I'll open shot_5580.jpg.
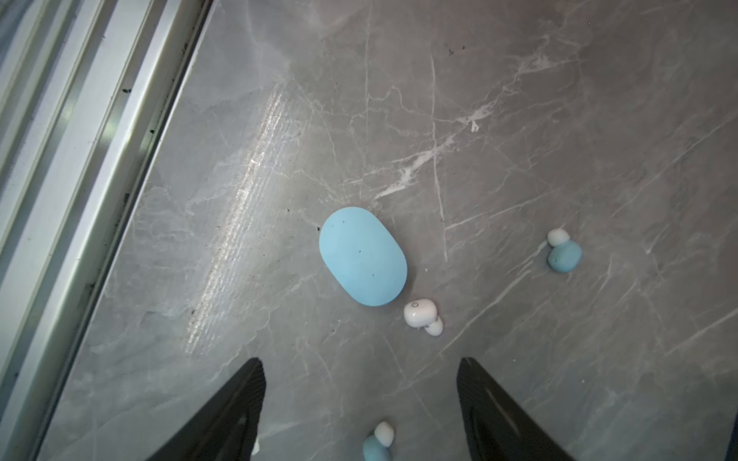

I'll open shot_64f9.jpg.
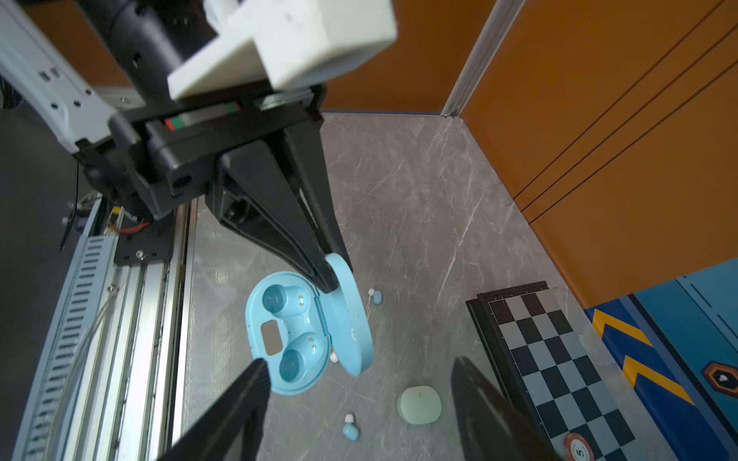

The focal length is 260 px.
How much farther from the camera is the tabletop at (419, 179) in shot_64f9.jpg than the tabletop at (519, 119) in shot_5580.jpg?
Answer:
0.431 metres
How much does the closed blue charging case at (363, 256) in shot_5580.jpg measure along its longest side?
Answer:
0.059 metres
